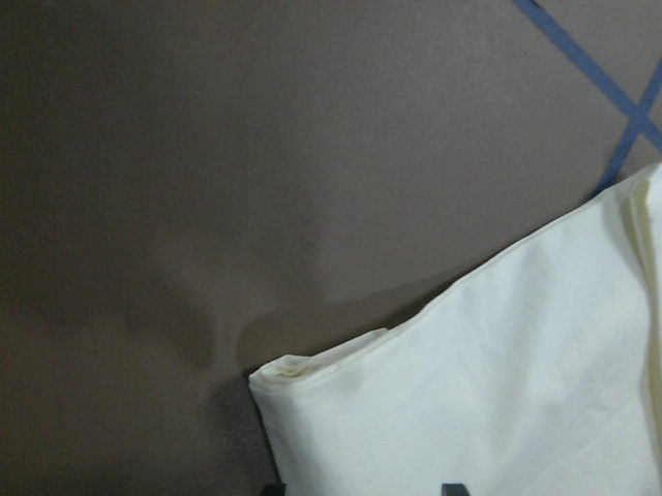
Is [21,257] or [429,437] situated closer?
[21,257]

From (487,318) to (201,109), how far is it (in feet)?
0.55

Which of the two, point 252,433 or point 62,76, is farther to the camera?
point 252,433

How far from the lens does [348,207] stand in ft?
0.71

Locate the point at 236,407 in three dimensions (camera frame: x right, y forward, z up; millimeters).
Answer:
(-41, 208, -68)

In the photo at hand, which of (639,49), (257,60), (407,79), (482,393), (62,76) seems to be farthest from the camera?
(639,49)

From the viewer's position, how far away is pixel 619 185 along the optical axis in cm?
27.0

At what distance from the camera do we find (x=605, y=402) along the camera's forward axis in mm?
281

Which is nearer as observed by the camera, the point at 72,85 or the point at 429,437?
the point at 72,85

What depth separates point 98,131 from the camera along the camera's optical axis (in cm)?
17.9

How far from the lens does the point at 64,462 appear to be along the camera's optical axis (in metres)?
0.19

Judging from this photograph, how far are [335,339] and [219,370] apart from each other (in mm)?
53

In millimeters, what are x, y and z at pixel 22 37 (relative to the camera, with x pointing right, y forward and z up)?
(-109, 168, 75)

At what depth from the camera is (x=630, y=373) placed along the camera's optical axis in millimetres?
285

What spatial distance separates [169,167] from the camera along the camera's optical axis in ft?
0.62

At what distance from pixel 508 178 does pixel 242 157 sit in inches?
5.31

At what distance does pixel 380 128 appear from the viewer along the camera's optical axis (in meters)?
0.22

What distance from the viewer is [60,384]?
18.3cm

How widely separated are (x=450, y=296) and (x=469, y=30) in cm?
12.7

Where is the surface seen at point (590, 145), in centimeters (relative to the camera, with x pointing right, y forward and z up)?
(14.1, 26.1, 5.7)

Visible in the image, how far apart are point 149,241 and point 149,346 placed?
4.2 cm

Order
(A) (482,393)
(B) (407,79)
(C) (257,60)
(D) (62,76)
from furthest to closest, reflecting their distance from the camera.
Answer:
(A) (482,393), (B) (407,79), (C) (257,60), (D) (62,76)

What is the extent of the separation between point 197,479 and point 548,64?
0.26 metres
